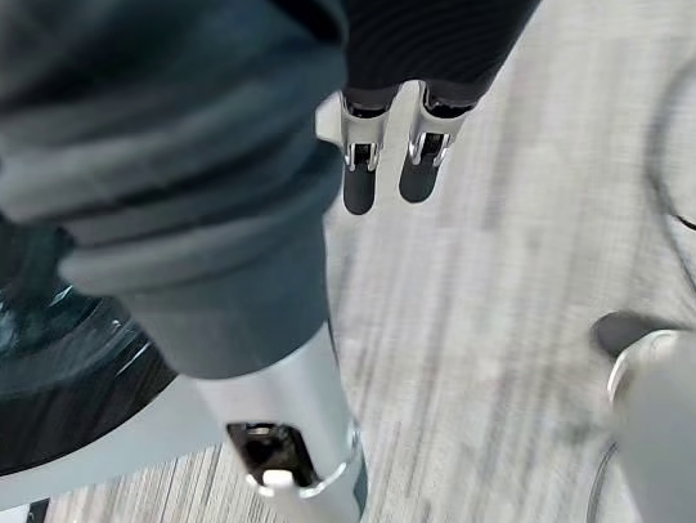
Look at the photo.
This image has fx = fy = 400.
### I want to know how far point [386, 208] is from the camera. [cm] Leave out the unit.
68.0

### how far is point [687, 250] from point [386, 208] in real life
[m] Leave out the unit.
0.398

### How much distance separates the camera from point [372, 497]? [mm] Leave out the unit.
605

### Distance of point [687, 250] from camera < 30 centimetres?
no

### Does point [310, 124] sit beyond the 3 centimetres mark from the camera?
yes

